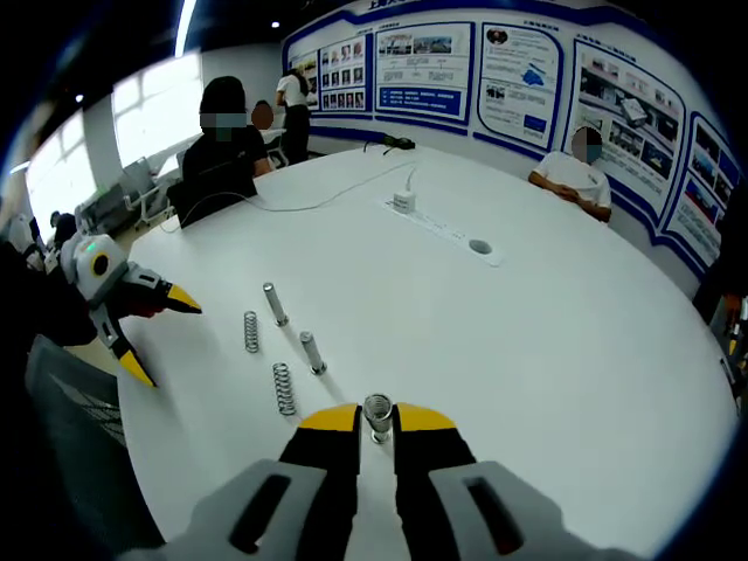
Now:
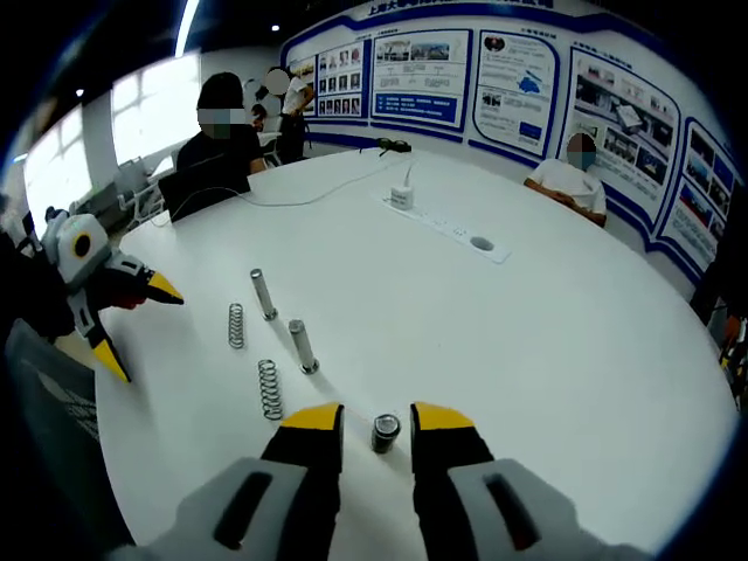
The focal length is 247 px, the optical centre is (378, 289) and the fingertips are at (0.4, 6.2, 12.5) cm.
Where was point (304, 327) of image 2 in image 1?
[313, 338]
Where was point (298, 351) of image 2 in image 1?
[308, 356]
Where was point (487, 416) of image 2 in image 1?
[477, 418]
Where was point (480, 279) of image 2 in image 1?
[477, 284]
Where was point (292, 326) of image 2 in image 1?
[303, 337]
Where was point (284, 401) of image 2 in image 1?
[296, 399]
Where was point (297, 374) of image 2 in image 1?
[308, 375]
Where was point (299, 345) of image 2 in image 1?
[309, 352]
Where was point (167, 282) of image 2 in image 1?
[185, 293]
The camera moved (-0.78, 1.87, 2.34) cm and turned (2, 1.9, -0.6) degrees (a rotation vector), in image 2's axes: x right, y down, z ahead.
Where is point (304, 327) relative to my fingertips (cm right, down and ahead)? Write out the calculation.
In image 1: (313, 338)
Lens distortion: small
Corrected for the turn = (313, 338) rotated by (-2, -1.9, 0.6) degrees = (303, 347)
Shift in y = 347 − 327 = 20 px
Pixels from centre = 347 − 289 = 58 px
Depth = (focal length × move down − pixels from centre × move ahead) ÷ shift = (247 × 1.87 − 58 × 2.34) ÷ 20 = (461.89 − 135.72) ÷ 20 = 326.17 ÷ 20 = 16.3 cm
Right of the camera ≈ -5.1 cm
Down from the camera ≈ 2.7 cm
Offset = (right, down, depth) − fingertips = (-5.1, 2.7, 16.3) − (0.4, 6.2, 12.5) = (-5.5, -3.5, 3.8) cm
Between the fingers? no
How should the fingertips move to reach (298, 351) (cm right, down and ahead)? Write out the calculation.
In image 1: (308, 356)
Lens distortion: too large to triangulate
Depth ≈ 17.8 cm
Right of the camera ≈ -6.1 cm
Down from the camera ≈ 4.7 cm
Offset = (right, down, depth) − fingertips = (-6.1, 4.7, 17.8) − (0.4, 6.2, 12.5) = (-6.5, -1.5, 5.3) cm
Between the fingers? no
